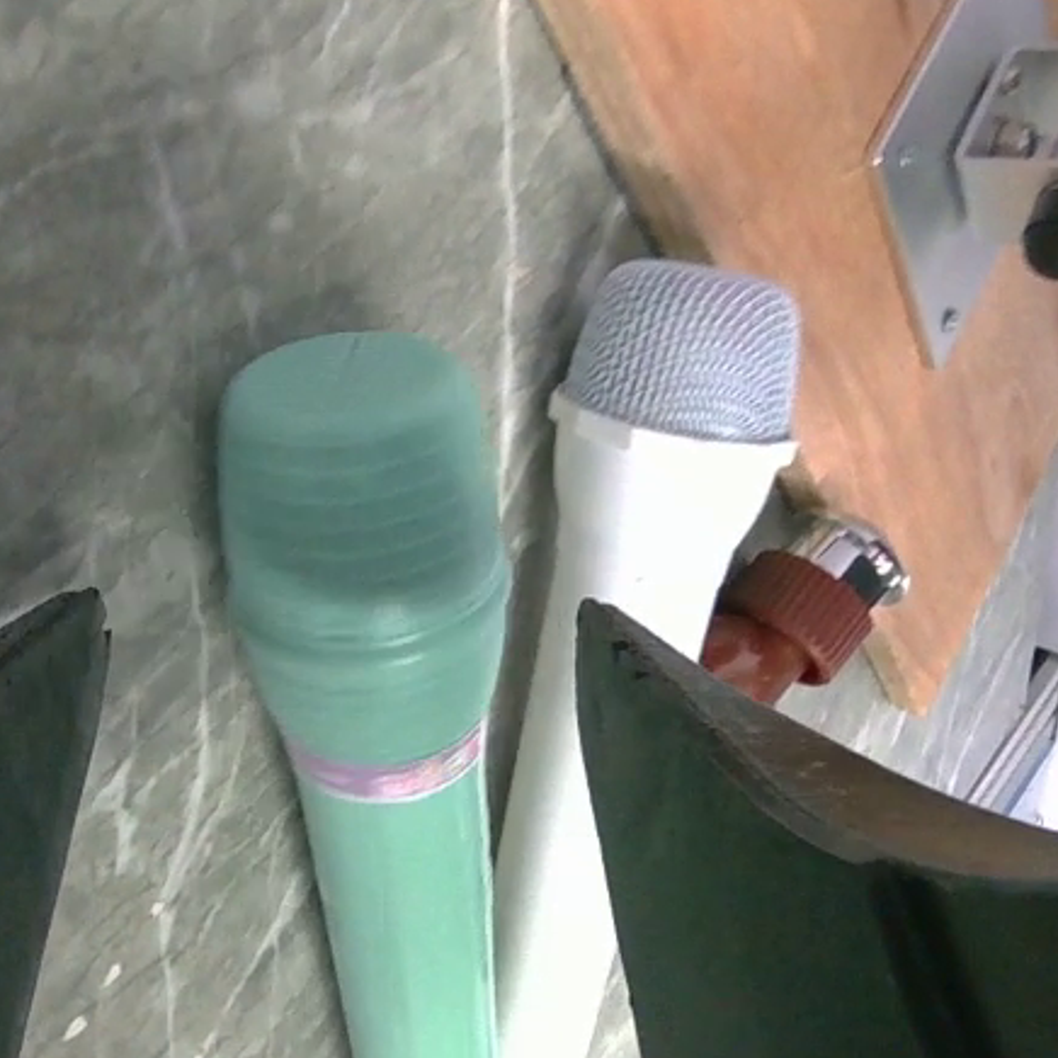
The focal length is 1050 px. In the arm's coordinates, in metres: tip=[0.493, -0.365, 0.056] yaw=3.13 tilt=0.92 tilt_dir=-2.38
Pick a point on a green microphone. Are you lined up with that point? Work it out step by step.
Green microphone: at (357, 469)
Where the gripper would land if lowered straight down: (287, 593)
Error right in the image: about 0.010 m
Error up in the image: about 0.019 m
Image right, in the arm's axes = (cos(yaw), sin(yaw)) = (cos(3.13), sin(3.13)) = (-1.000, 0.012)
Image up, in the arm's axes = (-sin(yaw), cos(yaw)) = (-0.012, -1.000)
Move = error right * image right + error up * image up = 0.010 * (-1.000, 0.012) + 0.019 * (-0.012, -1.000) = (-0.010, -0.019) m
Goal = tip + move = (0.493, -0.365) + (-0.010, -0.019) = (0.483, -0.384) m
Length of the move = sqrt((-0.010)^2 + (-0.019)^2) = 0.021 m
Lined up (within 0.02 m)? 0.021 >= 0.02, so no
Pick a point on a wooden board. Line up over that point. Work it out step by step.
Wooden board: at (743, 15)
Where the gripper would land if lowered straight down: (287, 593)
Error right in the image: about 0.125 m
Error up in the image: about 0.093 m
Image right, in the arm's axes = (cos(yaw), sin(yaw)) = (cos(3.13), sin(3.13)) = (-1.000, 0.012)
Image up, in the arm's axes = (-sin(yaw), cos(yaw)) = (-0.012, -1.000)
Move = error right * image right + error up * image up = 0.125 * (-1.000, 0.012) + 0.093 * (-0.012, -1.000) = (-0.126, -0.091) m
Goal = tip + move = (0.493, -0.365) + (-0.126, -0.091) = (0.367, -0.456) m
Length of the move = sqrt((-0.126)^2 + (-0.091)^2) = 0.155 m
Already lined up (within 0.02 m)? 0.155 >= 0.02, so no
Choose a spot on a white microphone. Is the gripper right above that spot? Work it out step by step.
White microphone: at (673, 401)
Where the gripper would land if lowered straight down: (287, 593)
Error right in the image: about 0.082 m
Error up in the image: about 0.021 m
Image right, in the arm's axes = (cos(yaw), sin(yaw)) = (cos(3.13), sin(3.13)) = (-1.000, 0.012)
Image up, in the arm's axes = (-sin(yaw), cos(yaw)) = (-0.012, -1.000)
Move = error right * image right + error up * image up = 0.082 * (-1.000, 0.012) + 0.021 * (-0.012, -1.000) = (-0.082, -0.020) m
Goal = tip + move = (0.493, -0.365) + (-0.082, -0.020) = (0.411, -0.385) m
Length of the move = sqrt((-0.082)^2 + (-0.020)^2) = 0.084 m
Lined up (within 0.02 m)? 0.084 >= 0.02, so no
